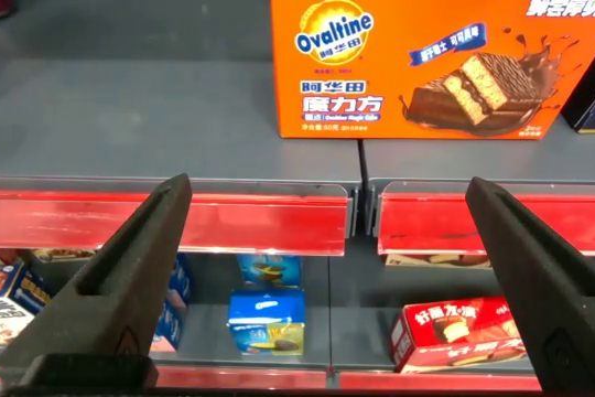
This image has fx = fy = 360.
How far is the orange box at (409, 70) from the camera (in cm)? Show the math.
Real span: about 17.1 cm
Edge pixels: (273, 70), (586, 70)
Span in pixels = 586 - 273 = 313 px
Distance from the camera = focal length * real span / span in pixels = 360 * 17.1 / 313 = 19.7 cm
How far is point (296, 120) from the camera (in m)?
0.23
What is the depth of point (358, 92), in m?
0.21
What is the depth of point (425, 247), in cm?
22.7
